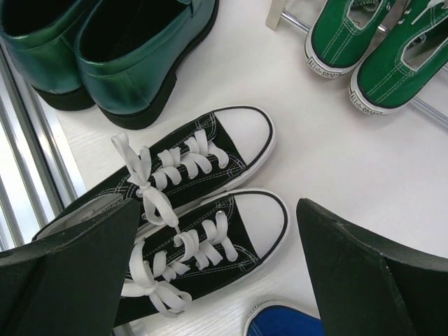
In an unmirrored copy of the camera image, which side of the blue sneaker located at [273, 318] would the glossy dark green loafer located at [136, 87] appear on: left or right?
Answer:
left
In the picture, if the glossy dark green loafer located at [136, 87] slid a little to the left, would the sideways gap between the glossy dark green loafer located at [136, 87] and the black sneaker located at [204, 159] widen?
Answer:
yes
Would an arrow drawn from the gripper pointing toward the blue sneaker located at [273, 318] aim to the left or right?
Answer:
right
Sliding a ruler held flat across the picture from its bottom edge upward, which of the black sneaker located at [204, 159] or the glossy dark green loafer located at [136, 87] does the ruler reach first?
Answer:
the black sneaker
